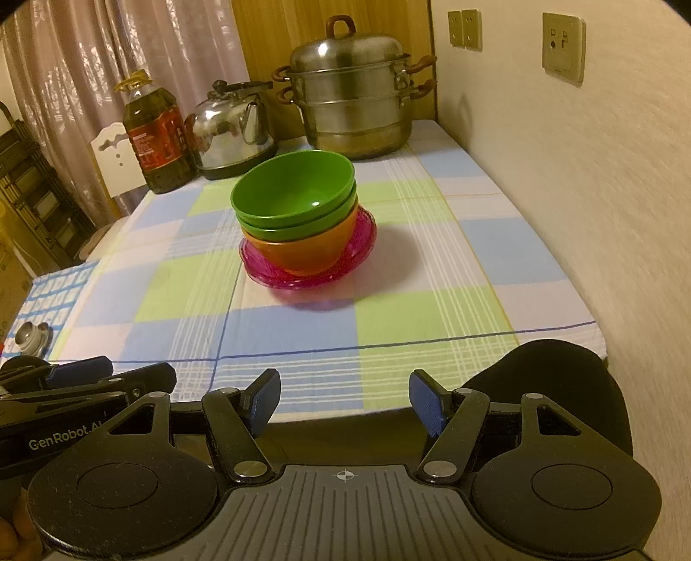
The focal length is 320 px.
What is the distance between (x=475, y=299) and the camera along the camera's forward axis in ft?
1.203

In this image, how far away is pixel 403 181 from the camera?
0.582 metres

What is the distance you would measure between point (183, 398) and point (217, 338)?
91 millimetres

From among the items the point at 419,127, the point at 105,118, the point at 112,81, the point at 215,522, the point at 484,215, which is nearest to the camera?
the point at 215,522

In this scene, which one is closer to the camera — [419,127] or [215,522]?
[215,522]

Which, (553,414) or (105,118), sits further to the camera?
(105,118)

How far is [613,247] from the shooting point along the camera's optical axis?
10.44 inches

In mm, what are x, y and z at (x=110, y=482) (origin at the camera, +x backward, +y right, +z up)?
(-41, -43, -34)

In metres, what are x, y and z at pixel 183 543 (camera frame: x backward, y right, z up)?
(-0.033, -0.024, -0.036)

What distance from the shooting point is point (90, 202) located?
1754 millimetres

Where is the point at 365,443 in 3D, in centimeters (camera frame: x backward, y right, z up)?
(-30.6, 2.2, -14.9)

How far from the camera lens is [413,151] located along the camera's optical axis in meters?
0.673

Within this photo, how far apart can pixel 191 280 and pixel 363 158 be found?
0.446m

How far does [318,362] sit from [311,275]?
114mm

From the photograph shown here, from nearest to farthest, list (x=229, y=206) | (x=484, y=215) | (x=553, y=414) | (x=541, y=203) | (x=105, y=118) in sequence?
1. (x=553, y=414)
2. (x=541, y=203)
3. (x=484, y=215)
4. (x=229, y=206)
5. (x=105, y=118)

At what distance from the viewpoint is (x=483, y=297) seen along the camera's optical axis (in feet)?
1.200

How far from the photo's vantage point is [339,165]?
381 millimetres

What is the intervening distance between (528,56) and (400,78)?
0.964ft

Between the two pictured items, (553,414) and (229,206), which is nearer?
(553,414)

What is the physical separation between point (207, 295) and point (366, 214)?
0.258 m

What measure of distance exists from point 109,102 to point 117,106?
0.074 metres

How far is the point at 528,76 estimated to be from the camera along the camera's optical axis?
1.089 feet

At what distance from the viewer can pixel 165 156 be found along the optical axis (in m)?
0.681
